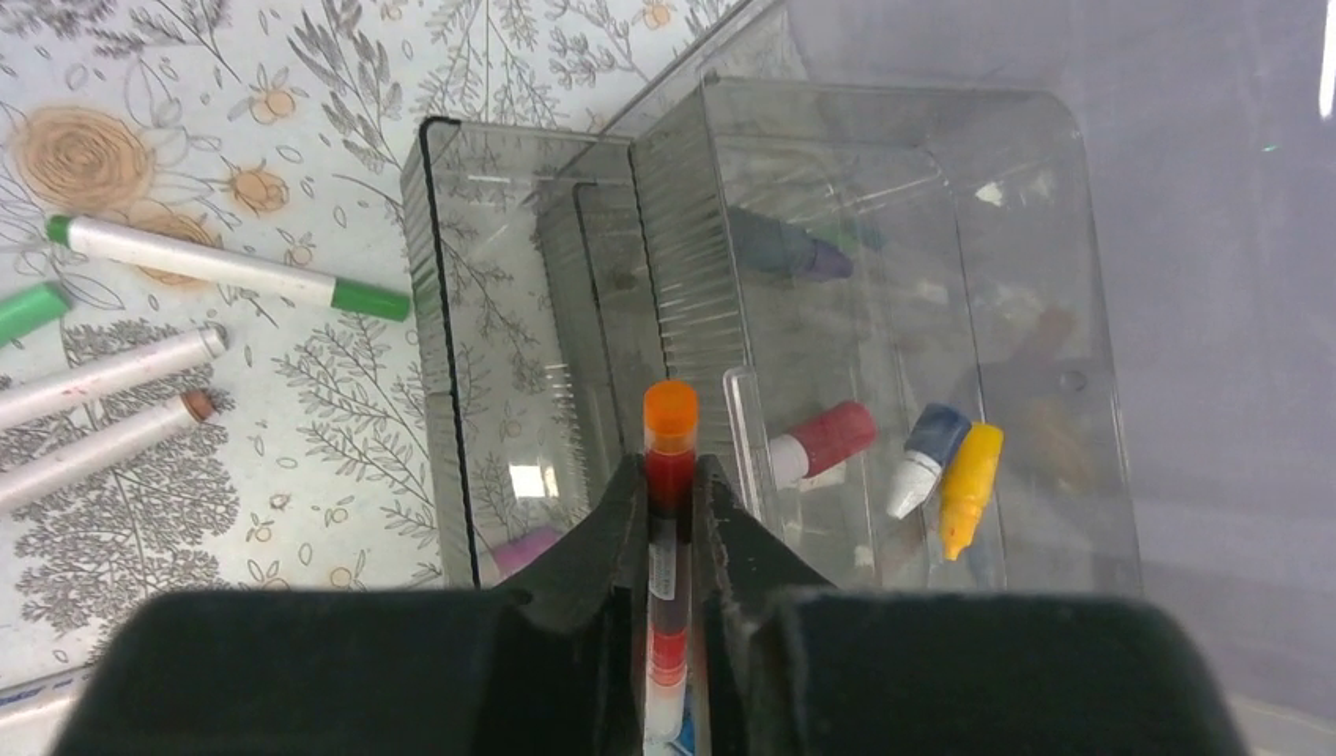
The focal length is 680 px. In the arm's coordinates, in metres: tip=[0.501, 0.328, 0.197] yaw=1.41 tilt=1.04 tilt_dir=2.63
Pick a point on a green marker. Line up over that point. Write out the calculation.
Green marker: at (95, 237)
Going straight down, the gripper lands at: (469, 450)
Offset right in the picture ≈ -0.137 m
Offset up in the picture ≈ 0.079 m
Picture right, in the arm's axes = (cos(yaw), sin(yaw)) = (cos(1.41), sin(1.41)) = (0.160, 0.987)
Picture up, in the arm's axes = (-sin(yaw), cos(yaw)) = (-0.987, 0.160)
Move = offset right × picture right + offset up × picture up = -0.137 × (0.160, 0.987) + 0.079 × (-0.987, 0.160) = (-0.100, -0.123) m
Target = tip + move = (0.501, 0.328) + (-0.100, -0.123) = (0.401, 0.205) m
Length of the move = √((-0.100)² + (-0.123)²) = 0.159 m
Already lined up (within 0.02 m)? 0.159 ≥ 0.02, so no
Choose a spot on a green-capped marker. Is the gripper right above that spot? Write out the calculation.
Green-capped marker: at (35, 306)
Going straight down, the gripper lands at: (469, 450)
Offset right in the picture ≈ -0.152 m
Offset up in the picture ≈ 0.053 m
Picture right, in the arm's axes = (cos(yaw), sin(yaw)) = (cos(1.41), sin(1.41)) = (0.160, 0.987)
Picture up, in the arm's axes = (-sin(yaw), cos(yaw)) = (-0.987, 0.160)
Move = offset right × picture right + offset up × picture up = -0.152 × (0.160, 0.987) + 0.053 × (-0.987, 0.160) = (-0.077, -0.142) m
Target = tip + move = (0.501, 0.328) + (-0.077, -0.142) = (0.424, 0.186) m
Length of the move = √((-0.077)² + (-0.142)²) = 0.162 m
Lined up (within 0.02 m)? 0.162 ≥ 0.02, so no
